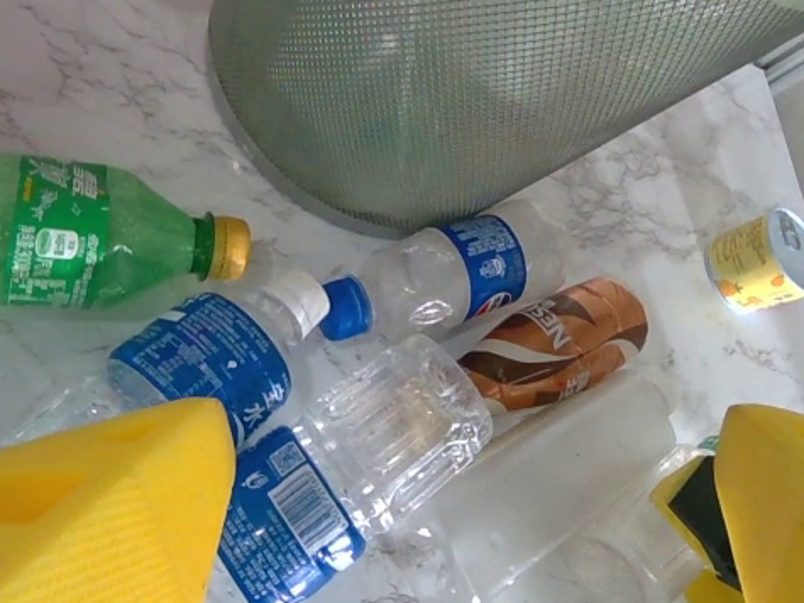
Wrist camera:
Would the green bottle at pixel (27, 231) have to move leftward in the image to sit directly above or below the blue label at pixel (288, 541)?
1. no
2. yes
1

For 'the gripper does not have the green bottle at pixel (27, 231) on its ___ side' to be accurate in the camera view, which word goes in the blank, right or left?
1. left
2. right
2

